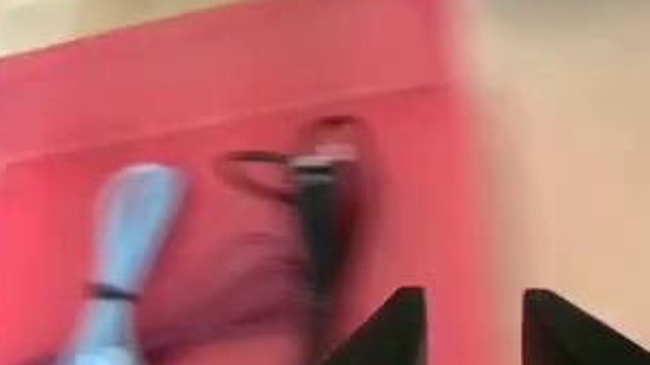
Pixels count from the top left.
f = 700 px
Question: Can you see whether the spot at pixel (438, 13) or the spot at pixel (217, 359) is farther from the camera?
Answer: the spot at pixel (217, 359)

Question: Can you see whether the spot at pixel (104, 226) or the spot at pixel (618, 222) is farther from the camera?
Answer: the spot at pixel (104, 226)

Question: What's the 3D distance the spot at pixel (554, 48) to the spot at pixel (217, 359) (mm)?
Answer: 176 mm

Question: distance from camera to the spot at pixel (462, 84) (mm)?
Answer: 265 mm

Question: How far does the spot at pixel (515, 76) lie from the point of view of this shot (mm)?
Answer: 262 mm

